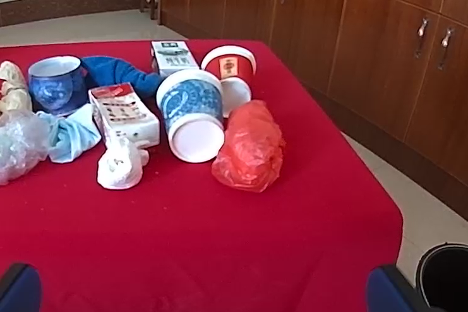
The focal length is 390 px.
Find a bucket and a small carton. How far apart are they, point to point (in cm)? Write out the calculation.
Bucket: at (187, 98), depth ~ 38.1 cm
Small carton: at (117, 109), depth ~ 40.7 cm
Difference across the image ~ 7.7 cm
Depth difference = 40.7 - 38.1 = 2.6 cm
Straight-line distance = sqrt(difference across the image**2 + depth difference**2) = sqrt(7.7**2 + 2.6**2) = 8.1 cm
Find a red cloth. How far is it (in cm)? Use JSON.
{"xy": [184, 285], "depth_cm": 32.9}
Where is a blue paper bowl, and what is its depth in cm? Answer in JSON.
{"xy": [58, 89], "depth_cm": 44.2}
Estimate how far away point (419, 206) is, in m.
1.08
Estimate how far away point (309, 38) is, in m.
1.45
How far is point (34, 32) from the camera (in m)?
2.33
